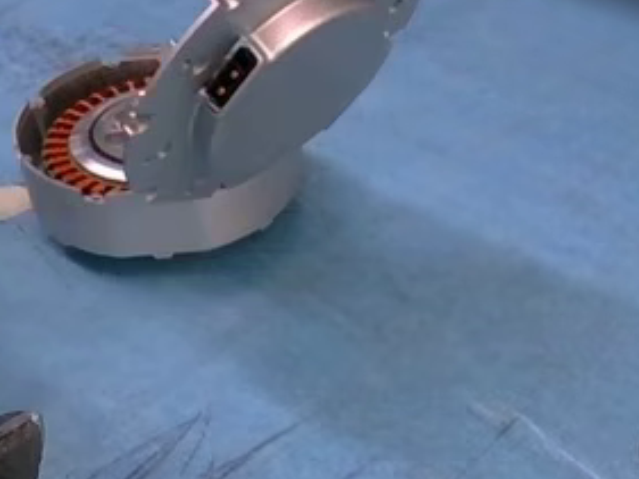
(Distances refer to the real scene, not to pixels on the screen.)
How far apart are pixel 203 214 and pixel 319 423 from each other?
0.08 metres

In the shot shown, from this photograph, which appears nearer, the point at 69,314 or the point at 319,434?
the point at 319,434

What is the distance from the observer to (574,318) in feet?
0.87

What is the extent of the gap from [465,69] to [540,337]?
162 millimetres

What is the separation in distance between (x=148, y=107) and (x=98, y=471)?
91 mm

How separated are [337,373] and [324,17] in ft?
0.31

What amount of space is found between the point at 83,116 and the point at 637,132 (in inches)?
7.87

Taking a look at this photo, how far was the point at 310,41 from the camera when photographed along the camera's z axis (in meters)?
0.21

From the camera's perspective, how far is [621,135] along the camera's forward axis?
0.34m

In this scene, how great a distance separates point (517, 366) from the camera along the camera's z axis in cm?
24.9

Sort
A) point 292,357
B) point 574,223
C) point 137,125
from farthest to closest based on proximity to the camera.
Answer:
1. point 574,223
2. point 292,357
3. point 137,125

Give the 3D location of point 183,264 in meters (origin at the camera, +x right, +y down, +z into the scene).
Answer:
(-0.044, 0.008, 0.287)

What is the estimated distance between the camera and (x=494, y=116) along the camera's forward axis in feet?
1.17

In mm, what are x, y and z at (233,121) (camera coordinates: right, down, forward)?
(-21, -28, 218)

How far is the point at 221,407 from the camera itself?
237 millimetres

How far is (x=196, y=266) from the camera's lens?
0.937ft

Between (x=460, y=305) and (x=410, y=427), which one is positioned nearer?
(x=410, y=427)

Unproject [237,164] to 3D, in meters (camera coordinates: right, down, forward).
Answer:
(-0.022, -0.019, 0.239)

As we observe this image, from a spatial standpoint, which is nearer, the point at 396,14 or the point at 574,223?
the point at 396,14

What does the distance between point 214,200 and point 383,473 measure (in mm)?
97

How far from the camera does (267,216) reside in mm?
286

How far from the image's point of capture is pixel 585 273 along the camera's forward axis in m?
0.28

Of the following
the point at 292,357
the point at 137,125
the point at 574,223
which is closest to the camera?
the point at 137,125
